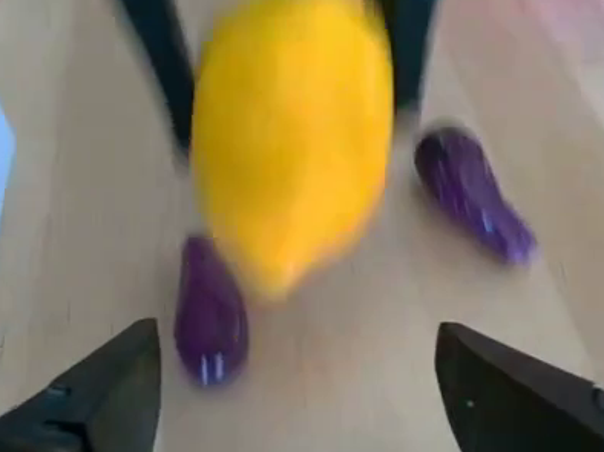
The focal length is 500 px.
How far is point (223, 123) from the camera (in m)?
0.103
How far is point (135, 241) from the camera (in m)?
0.200
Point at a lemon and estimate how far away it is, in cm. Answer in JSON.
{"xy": [290, 138], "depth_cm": 10.1}
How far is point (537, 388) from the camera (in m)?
0.074
